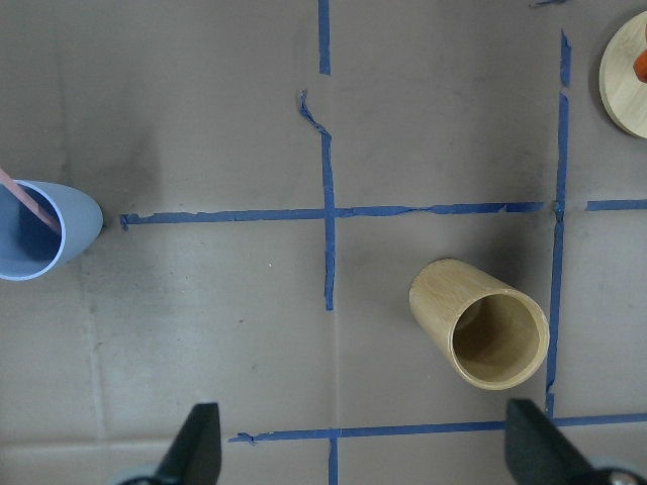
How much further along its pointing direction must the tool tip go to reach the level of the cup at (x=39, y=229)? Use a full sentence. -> The cup at (x=39, y=229) lies ahead of the gripper tips, along the gripper axis, by 286 millimeters.
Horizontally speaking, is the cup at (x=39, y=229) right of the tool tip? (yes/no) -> No.
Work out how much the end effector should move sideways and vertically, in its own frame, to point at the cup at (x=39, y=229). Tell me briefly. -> Move 283 millimeters left and 44 millimeters up.
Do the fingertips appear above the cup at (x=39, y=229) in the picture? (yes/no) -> No.
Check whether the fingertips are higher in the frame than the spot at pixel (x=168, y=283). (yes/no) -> No.
